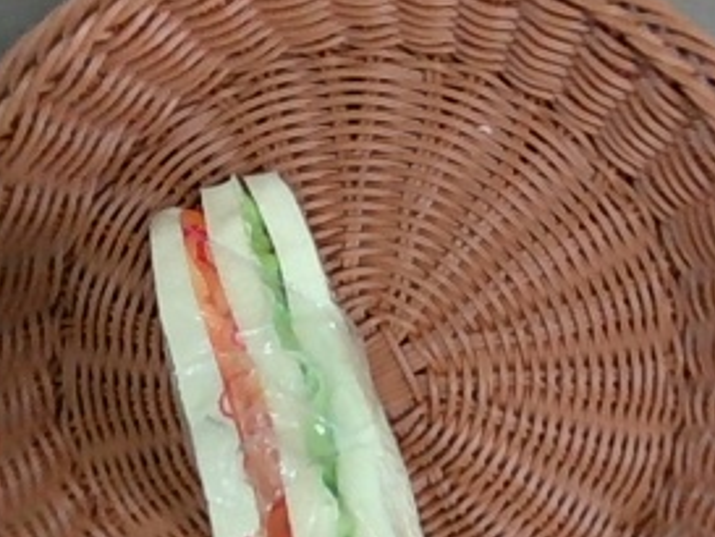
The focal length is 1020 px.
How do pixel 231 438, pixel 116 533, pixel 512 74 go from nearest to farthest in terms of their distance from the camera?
1. pixel 231 438
2. pixel 512 74
3. pixel 116 533

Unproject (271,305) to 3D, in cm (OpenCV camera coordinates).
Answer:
(-2.5, 1.1, 29.5)

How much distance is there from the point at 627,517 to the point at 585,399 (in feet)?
0.153

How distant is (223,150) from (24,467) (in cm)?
12.8

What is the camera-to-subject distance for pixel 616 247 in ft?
1.107

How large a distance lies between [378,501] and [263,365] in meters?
0.052

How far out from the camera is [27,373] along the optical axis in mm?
351

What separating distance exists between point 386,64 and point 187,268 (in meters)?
0.096

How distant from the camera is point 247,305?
0.971 feet

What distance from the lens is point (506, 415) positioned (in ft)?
1.114

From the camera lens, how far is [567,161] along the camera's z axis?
0.338 metres

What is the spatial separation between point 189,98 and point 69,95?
4.4cm

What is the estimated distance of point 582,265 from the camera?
33.8 centimetres

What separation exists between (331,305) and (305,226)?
0.099ft

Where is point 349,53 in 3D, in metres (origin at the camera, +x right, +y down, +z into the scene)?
(-0.002, -0.070, 0.342)

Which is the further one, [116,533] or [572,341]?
[116,533]

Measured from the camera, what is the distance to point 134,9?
0.303m

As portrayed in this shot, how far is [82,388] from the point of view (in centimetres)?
35.7

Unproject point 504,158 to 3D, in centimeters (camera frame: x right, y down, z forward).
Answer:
(4.9, -3.6, 33.7)

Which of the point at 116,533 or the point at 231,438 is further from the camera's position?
the point at 116,533

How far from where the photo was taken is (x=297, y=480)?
0.842 ft

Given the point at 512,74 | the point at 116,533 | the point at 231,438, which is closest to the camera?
the point at 231,438
